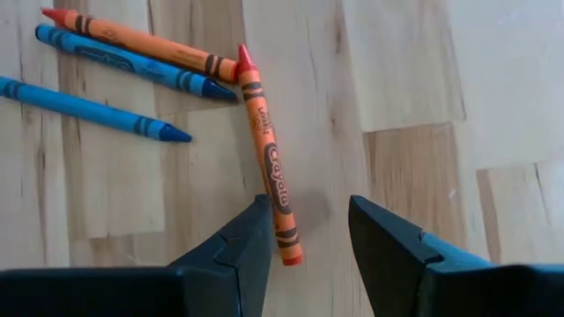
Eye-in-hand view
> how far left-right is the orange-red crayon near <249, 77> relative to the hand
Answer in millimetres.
Left by 26 mm
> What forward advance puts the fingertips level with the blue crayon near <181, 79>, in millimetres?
28 mm
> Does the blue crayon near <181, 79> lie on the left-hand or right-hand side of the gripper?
Left
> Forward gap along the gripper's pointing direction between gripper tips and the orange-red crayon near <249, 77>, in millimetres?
26 mm
